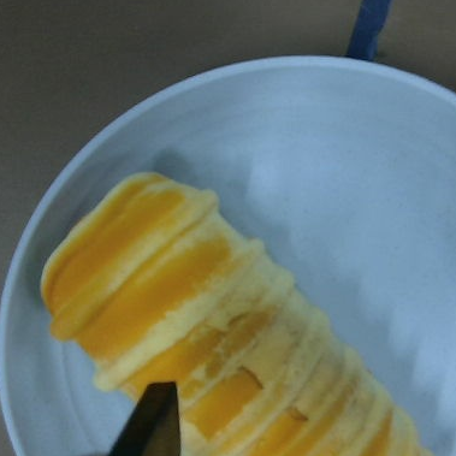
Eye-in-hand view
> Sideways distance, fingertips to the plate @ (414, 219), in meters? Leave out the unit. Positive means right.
0.028
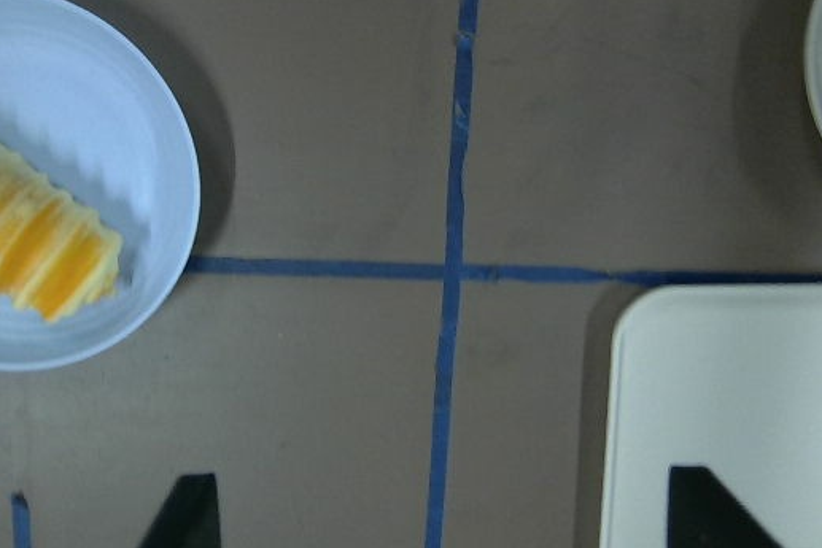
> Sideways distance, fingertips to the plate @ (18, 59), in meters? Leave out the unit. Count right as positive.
-0.206
